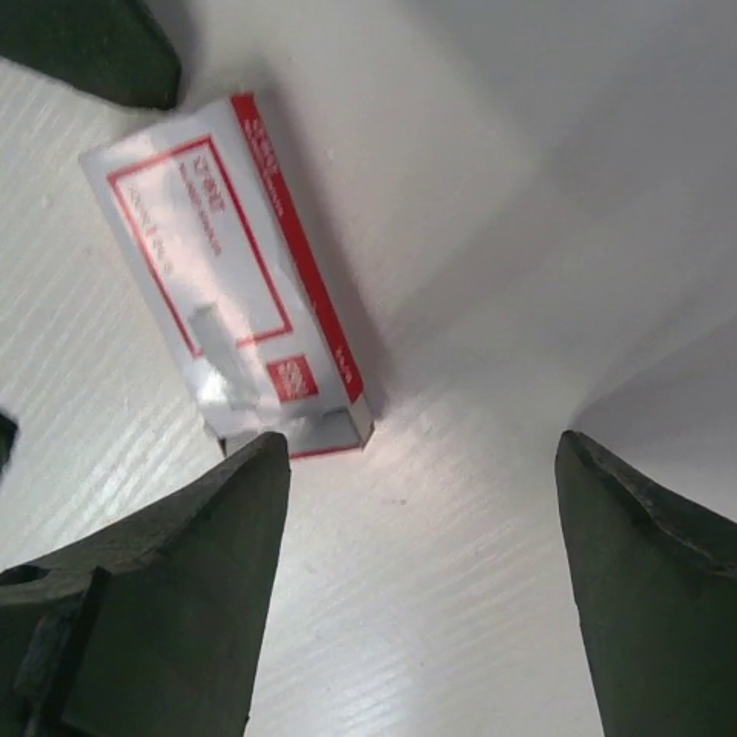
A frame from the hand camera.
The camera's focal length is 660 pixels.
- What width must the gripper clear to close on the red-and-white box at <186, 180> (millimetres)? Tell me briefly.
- Side to side, the width of the red-and-white box at <186, 180> is about 39 mm.
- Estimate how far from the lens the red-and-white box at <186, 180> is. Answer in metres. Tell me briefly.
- In this image, the depth of the red-and-white box at <186, 180> is roughly 0.132 m.
